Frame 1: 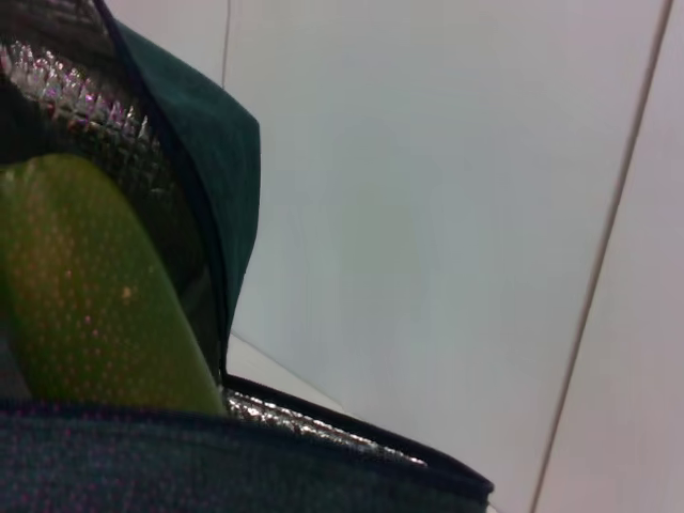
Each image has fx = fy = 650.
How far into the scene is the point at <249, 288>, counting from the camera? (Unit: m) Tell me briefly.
About 0.583 meters from the camera.

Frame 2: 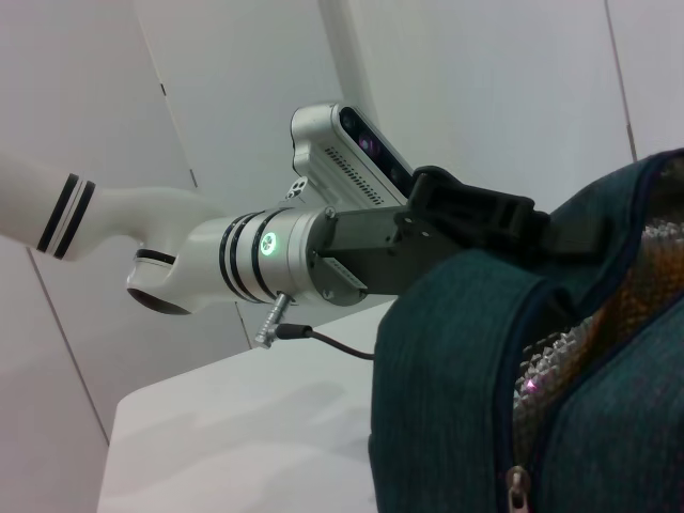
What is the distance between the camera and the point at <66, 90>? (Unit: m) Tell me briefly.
That's 1.407 meters.

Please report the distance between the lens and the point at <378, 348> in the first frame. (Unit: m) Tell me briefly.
Estimated at 0.478 meters.

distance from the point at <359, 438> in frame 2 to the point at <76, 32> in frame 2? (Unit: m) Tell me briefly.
1.223 meters or so.

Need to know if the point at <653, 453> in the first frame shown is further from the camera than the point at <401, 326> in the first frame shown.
Nope

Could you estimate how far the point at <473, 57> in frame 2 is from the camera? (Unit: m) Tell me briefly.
It's roughly 0.894 meters from the lens.

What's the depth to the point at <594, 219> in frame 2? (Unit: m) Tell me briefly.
Around 0.248 meters.

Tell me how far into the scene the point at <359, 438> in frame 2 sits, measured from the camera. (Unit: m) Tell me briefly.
Close to 0.506 meters.

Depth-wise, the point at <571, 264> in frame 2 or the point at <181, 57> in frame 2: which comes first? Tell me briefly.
Should be the point at <571, 264> in frame 2.

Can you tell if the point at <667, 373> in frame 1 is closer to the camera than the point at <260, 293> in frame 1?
Yep

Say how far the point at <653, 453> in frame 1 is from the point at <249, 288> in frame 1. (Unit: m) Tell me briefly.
It comes to 0.352 meters.

